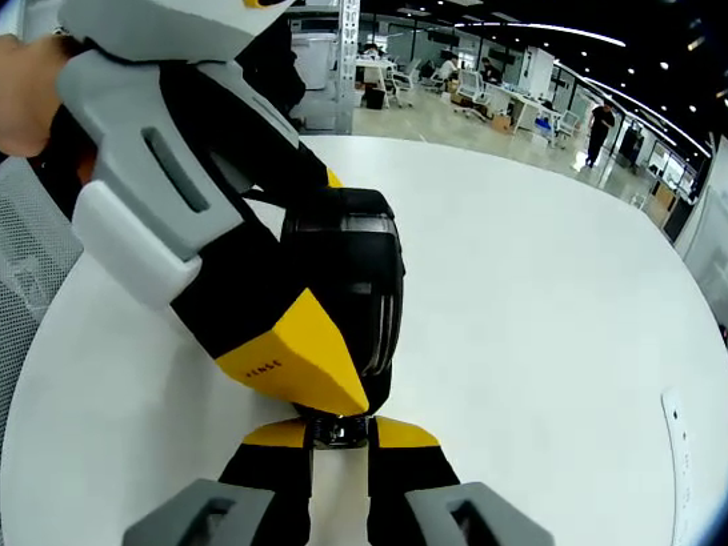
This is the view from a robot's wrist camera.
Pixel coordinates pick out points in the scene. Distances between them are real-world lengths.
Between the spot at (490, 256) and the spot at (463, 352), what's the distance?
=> Around 10.7cm, point to point.
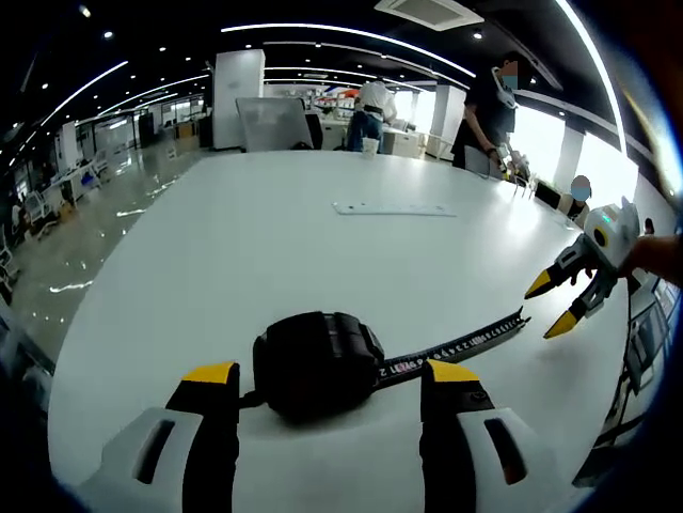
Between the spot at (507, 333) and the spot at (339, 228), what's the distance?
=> Around 30.6cm, point to point.
